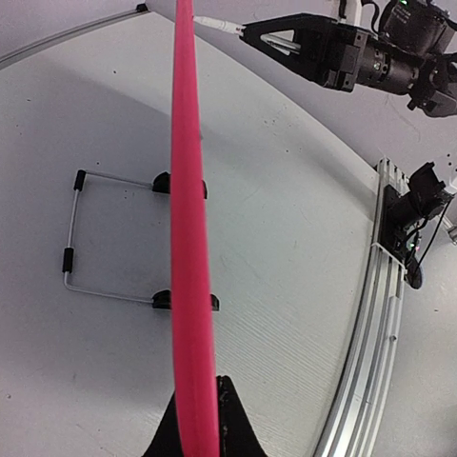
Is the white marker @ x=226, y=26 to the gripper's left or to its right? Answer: right
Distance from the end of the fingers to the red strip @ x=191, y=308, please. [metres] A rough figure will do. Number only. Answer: 0.05
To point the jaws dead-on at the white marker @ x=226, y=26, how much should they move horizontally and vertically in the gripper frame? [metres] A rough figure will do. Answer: 0.02 to the right, 0.14 up
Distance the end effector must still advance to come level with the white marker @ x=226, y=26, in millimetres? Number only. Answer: 247
